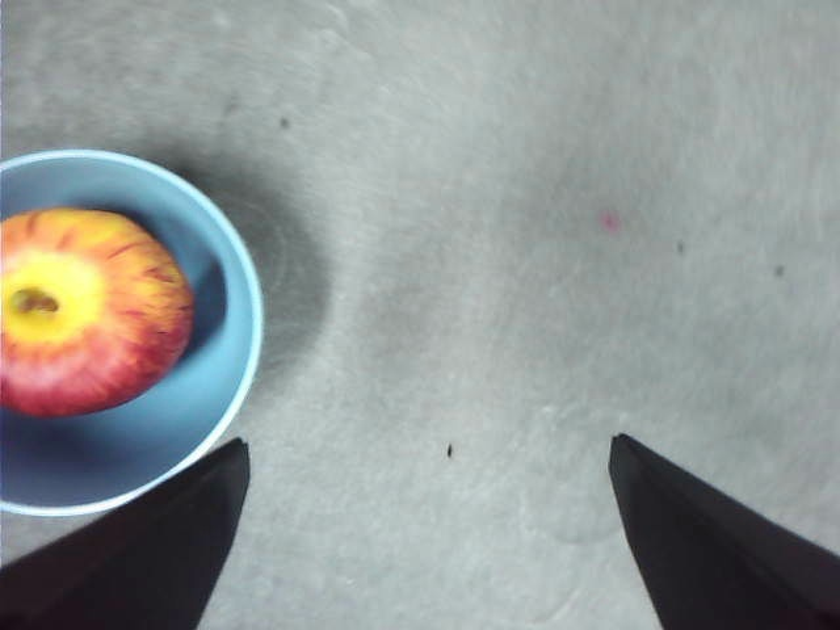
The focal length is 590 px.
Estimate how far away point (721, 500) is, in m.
0.09
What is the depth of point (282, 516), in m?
0.25
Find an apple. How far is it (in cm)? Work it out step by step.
Location: (97, 298)
Edges: (96, 210), (96, 410)
Apparent size = 410 − 210 = 200 px
True size ≈ 6.5 cm
Depth = focal length × true size ÷ apparent size = 590 × 6.5 ÷ 200 = 19.2 cm
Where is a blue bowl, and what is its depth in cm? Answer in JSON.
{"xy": [76, 465], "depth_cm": 21.0}
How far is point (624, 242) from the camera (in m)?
0.29
